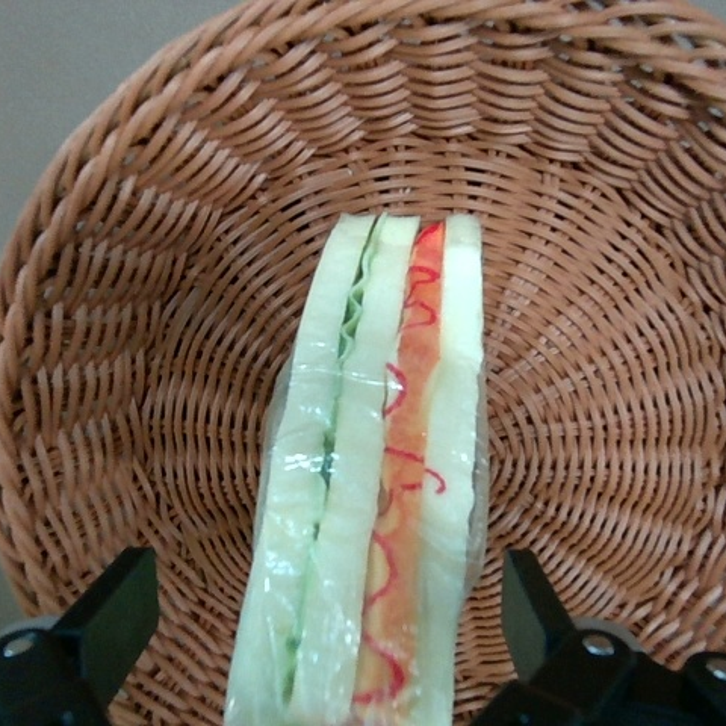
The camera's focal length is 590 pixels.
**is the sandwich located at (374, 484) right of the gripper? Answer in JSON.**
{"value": true}

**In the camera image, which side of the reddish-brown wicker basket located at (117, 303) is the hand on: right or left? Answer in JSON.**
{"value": "right"}

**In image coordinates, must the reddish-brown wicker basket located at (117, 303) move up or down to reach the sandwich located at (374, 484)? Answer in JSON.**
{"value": "down"}

